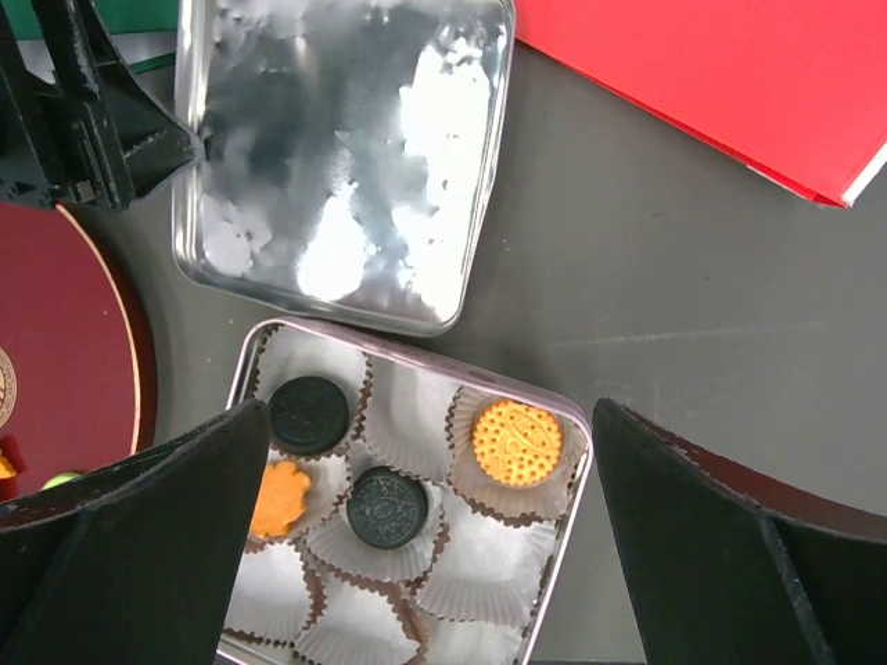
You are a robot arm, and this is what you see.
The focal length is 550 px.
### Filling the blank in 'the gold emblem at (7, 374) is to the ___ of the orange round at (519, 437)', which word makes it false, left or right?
right

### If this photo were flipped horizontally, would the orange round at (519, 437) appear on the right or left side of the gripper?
left

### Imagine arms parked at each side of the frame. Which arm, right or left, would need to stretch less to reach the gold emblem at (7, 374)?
left

